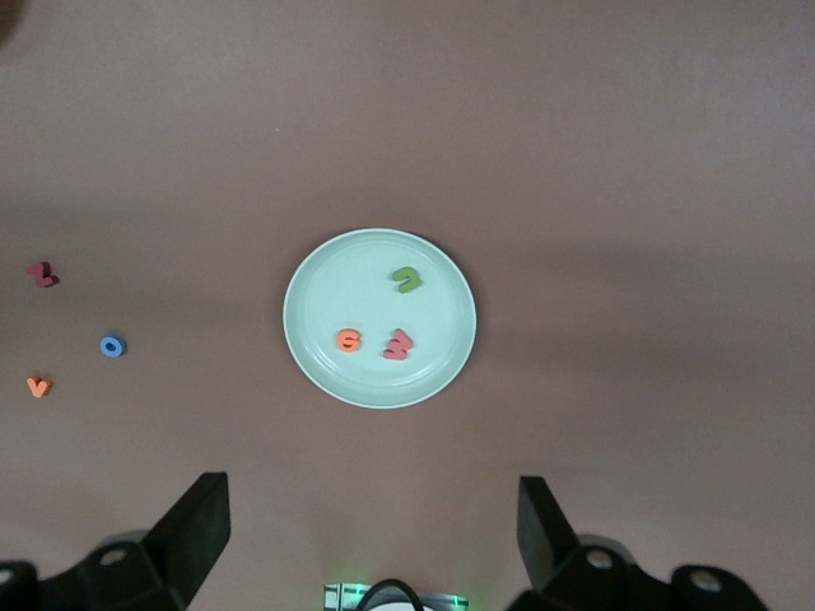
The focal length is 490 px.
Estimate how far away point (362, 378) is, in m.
0.549
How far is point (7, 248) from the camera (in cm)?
52.5
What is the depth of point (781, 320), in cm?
50.9
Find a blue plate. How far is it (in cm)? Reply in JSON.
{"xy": [344, 289], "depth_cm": 51.7}
